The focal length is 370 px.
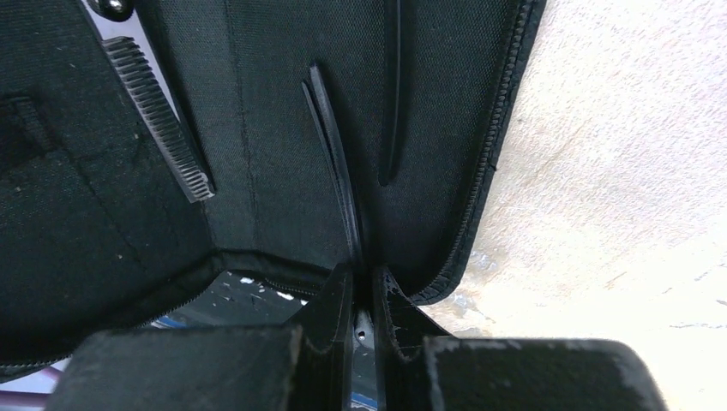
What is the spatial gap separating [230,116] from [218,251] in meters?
0.071

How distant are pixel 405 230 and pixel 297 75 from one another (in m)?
0.066

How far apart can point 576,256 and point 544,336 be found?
46mm

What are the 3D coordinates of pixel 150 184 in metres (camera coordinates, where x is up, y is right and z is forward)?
(0.009, -0.078, 0.132)

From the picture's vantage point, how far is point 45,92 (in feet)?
0.323

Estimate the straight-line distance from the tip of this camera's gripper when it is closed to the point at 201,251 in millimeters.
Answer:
76

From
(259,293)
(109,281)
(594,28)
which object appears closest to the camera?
(594,28)

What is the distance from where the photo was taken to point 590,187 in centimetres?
11.7

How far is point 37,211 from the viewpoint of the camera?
0.339 ft

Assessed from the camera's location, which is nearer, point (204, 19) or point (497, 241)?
point (204, 19)

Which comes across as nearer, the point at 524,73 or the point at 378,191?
the point at 524,73

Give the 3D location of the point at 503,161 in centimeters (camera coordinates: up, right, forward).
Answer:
(1.6, 4.3, 11.9)

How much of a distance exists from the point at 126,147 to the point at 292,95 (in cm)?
5.7

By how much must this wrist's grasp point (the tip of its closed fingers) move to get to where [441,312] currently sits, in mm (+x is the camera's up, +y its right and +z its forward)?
(-19, 34, 17)

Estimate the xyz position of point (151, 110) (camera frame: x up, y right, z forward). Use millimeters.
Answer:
(33, -73, 123)

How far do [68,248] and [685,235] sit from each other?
0.639ft

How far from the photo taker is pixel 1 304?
10.1 centimetres

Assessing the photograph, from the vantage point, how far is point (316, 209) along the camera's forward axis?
14.5cm

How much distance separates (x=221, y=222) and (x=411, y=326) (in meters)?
0.111

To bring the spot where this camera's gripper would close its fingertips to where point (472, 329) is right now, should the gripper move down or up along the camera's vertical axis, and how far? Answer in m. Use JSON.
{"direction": "down", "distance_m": 0.027}

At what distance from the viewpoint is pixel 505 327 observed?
0.527ft

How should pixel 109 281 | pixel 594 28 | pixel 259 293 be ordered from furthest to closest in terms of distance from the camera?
1. pixel 259 293
2. pixel 109 281
3. pixel 594 28

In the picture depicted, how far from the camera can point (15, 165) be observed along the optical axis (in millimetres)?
96

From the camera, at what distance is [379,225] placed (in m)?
0.141

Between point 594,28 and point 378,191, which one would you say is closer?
point 594,28

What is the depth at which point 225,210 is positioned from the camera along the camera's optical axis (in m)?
0.158

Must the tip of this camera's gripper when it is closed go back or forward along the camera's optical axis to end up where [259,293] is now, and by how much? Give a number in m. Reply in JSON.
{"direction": "forward", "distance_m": 0.036}
